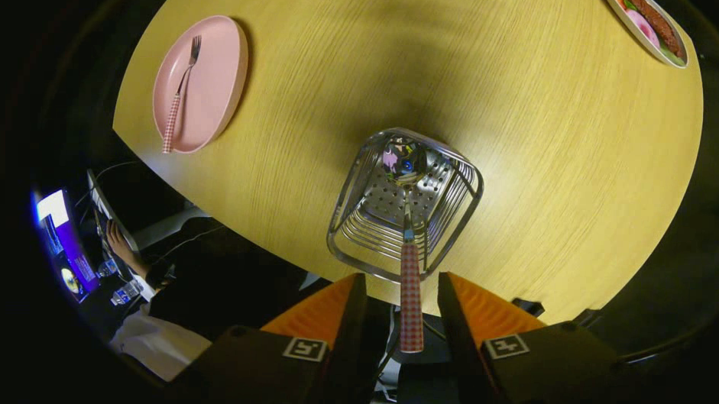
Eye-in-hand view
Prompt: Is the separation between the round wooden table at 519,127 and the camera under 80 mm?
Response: Nope.

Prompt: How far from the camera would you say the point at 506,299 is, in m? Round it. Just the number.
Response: 0.27

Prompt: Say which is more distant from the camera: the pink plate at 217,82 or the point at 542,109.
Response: pink plate at 217,82

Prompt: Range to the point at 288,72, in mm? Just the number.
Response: 232

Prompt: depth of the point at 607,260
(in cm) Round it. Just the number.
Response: 21

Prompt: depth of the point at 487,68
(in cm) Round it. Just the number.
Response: 18

